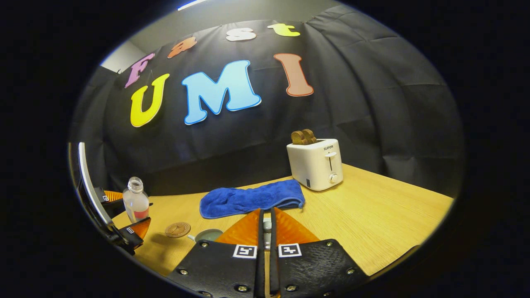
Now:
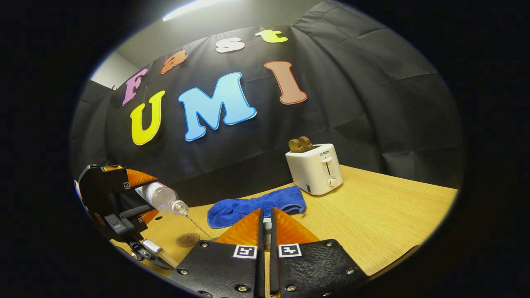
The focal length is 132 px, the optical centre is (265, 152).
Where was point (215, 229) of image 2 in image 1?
[207, 219]
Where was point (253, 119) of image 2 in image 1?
[257, 108]
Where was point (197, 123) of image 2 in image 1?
[198, 107]
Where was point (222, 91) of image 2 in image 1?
[228, 77]
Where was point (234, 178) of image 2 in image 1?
[230, 166]
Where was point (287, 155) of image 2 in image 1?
[288, 146]
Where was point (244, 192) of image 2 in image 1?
[240, 181]
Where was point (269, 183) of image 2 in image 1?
[267, 174]
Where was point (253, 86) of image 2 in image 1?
[260, 75]
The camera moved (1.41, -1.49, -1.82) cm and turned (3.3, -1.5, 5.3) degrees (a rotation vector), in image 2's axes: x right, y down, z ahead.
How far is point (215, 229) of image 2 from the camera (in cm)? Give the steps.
Match in image 1: (207, 219)
Lens distortion: too large to triangulate
Depth ≈ 32.0 cm
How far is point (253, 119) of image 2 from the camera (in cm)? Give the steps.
Match in image 1: (257, 108)
Lens distortion: too large to triangulate
Depth ≈ 58.4 cm
